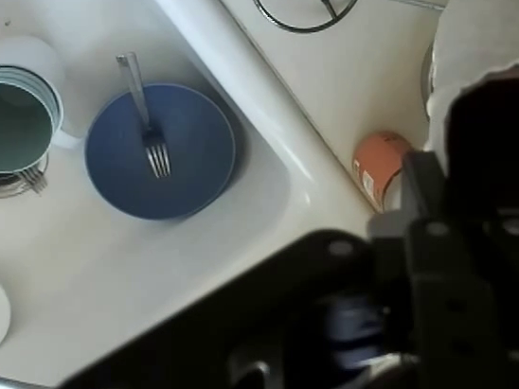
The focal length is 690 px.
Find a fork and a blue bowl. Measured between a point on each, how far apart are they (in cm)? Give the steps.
Fork: at (153, 140), depth ≈ 82.4 cm
Blue bowl: at (196, 128), depth ≈ 81.9 cm
Difference across the image ≈ 5.4 cm
Depth difference = 82.4 - 81.9 = 0.5 cm
Straight-line distance = sqrt(difference across the image^2 + depth difference^2) = sqrt(5.4^2 + 0.5^2) = 5.4 cm
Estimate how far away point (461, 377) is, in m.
0.082
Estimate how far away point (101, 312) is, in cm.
85.1
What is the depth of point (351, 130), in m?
0.733
